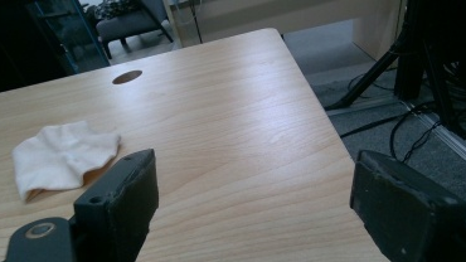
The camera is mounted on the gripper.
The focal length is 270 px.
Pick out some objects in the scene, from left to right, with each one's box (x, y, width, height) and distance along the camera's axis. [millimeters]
1. white cloth: [13, 121, 107, 81], 254 mm
2. black cable: [403, 121, 38, 43], 1129 mm

